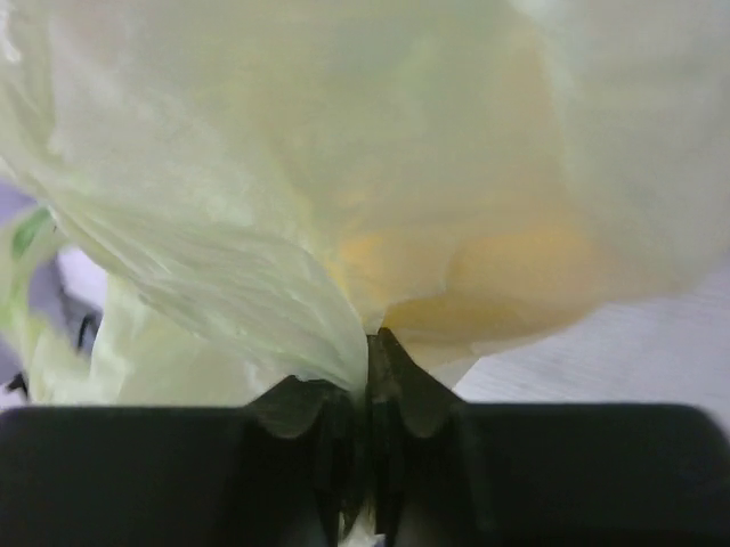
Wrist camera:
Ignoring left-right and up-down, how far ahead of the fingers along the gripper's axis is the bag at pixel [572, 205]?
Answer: That'd be 0.095 m.
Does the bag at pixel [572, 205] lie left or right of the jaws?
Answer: Right!
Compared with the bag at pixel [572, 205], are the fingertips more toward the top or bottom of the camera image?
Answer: The fingertips are nearer the bottom of the camera image than the bag at pixel [572, 205].
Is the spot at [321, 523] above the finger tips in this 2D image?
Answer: No.
